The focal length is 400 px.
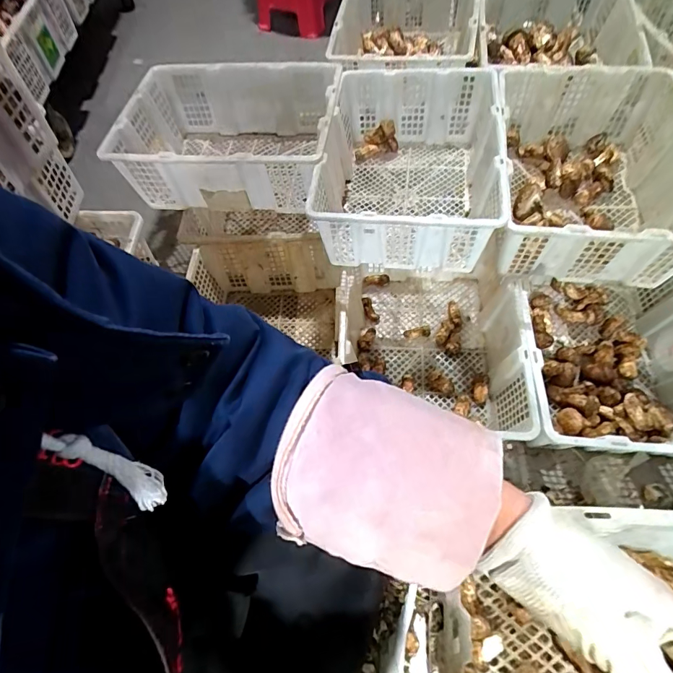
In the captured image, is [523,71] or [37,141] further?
[523,71]

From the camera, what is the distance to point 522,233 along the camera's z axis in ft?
2.31

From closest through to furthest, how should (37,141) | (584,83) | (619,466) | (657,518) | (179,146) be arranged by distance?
(657,518) → (37,141) → (619,466) → (584,83) → (179,146)

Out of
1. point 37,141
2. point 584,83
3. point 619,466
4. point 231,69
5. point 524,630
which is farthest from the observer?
point 231,69

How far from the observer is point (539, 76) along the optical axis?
0.88 m

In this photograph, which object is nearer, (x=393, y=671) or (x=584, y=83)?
(x=393, y=671)

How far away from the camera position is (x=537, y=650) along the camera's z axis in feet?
1.61

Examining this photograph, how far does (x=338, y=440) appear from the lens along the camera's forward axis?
25.2 cm

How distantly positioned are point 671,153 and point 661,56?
0.39 meters

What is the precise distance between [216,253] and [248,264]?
81mm

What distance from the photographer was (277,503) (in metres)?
0.26

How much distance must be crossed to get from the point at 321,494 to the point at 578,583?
150 millimetres

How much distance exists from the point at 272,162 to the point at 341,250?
0.22 meters

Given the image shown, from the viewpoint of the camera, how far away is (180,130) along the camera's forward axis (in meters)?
1.16

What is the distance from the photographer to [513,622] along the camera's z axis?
0.51 m

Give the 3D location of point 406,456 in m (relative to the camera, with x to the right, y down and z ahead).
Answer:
(0.042, 0.072, 0.244)

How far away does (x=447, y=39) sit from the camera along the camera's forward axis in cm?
122.2

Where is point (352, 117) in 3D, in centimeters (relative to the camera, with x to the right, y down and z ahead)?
(4.1, -54.8, 101.0)

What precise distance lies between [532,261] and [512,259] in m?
0.04

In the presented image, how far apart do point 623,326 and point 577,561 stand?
0.84 meters

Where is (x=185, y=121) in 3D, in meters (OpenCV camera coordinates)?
(-0.418, -0.594, 1.117)

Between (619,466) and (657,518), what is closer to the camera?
(657,518)

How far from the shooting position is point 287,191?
924 mm
